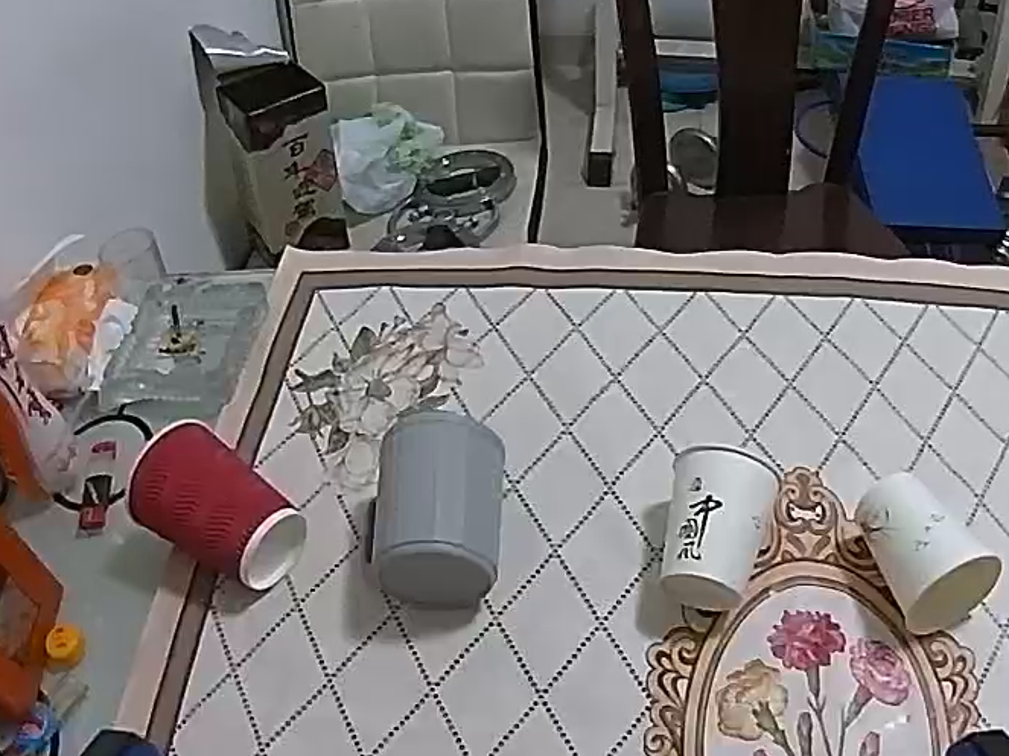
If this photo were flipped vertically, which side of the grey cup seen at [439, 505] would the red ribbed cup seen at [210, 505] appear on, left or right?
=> left
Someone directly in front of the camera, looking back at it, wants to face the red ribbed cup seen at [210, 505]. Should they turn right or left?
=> right
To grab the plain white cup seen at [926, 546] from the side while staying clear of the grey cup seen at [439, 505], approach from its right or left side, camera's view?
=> right
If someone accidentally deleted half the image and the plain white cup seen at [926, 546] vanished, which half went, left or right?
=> right
